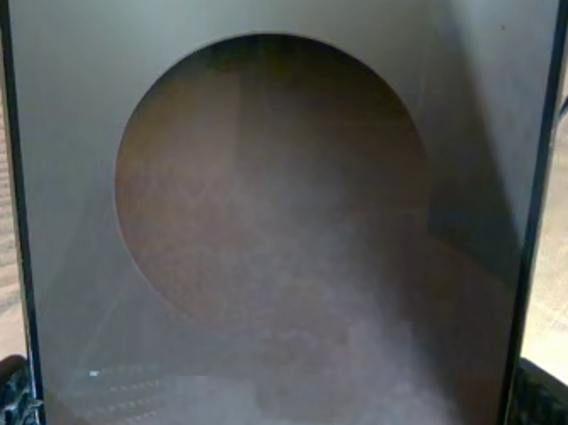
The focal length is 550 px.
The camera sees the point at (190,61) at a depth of 3in.
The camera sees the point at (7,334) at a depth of 10in.
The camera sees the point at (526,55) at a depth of 3in.
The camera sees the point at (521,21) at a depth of 3in.
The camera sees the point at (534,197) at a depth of 3in.
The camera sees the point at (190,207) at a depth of 3in.
